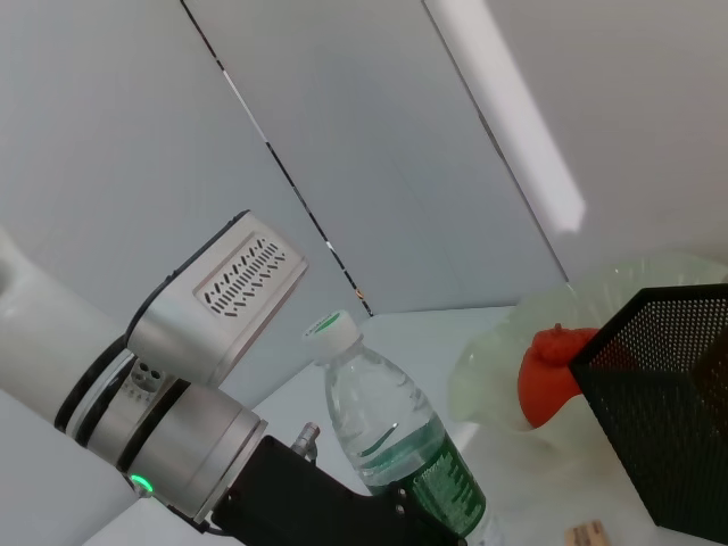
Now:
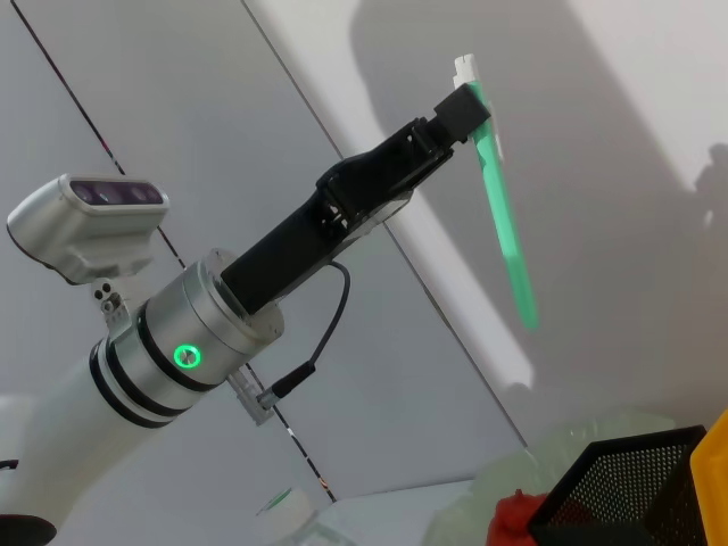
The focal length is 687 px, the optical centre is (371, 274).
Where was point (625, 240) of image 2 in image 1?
[708, 73]
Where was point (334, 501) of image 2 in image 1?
[371, 314]
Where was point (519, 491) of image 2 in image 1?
[558, 326]
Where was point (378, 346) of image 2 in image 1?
[425, 172]
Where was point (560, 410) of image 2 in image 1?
[607, 247]
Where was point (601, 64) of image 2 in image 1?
out of view
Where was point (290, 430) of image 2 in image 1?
[329, 244]
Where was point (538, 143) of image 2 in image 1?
out of view
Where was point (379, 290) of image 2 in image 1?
[430, 114]
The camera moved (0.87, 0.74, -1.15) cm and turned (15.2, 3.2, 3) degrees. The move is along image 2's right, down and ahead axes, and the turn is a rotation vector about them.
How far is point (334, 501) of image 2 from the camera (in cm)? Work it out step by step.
In image 1: (371, 314)
Lens distortion: small
With the camera's turn undone = (371, 314) rotated by (-15.2, -3.2, -3) degrees = (339, 505)
Disparity in x = 339 - 334 = 5 px, too small to triangulate
Depth by eye ≈ 99.3 cm
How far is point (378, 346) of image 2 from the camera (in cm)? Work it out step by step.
In image 1: (425, 172)
Lens distortion: small
With the camera's turn undone = (425, 172) rotated by (-15.2, -3.2, -3) degrees = (386, 354)
Disparity in x = 386 - 378 = 8 px, too small to triangulate
Depth by eye ≈ 77.7 cm
